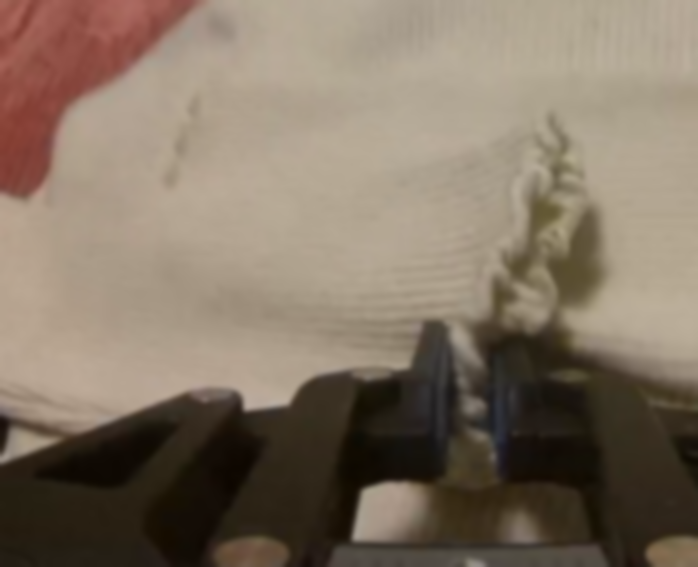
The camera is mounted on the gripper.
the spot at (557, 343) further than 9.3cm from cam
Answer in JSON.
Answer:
{"answer": true}
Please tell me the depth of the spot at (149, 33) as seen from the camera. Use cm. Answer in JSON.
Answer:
{"answer_cm": 38.4}
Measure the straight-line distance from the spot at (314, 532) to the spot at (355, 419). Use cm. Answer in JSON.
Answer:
{"answer_cm": 2.9}
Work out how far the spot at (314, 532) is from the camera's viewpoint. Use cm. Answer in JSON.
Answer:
{"answer_cm": 6.6}
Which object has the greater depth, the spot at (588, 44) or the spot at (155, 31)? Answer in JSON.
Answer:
{"answer": "spot at (155, 31)"}
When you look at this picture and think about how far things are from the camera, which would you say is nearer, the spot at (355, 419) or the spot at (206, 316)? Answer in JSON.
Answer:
{"answer": "spot at (355, 419)"}
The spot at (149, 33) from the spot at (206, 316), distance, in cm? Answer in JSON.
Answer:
{"answer_cm": 24.7}
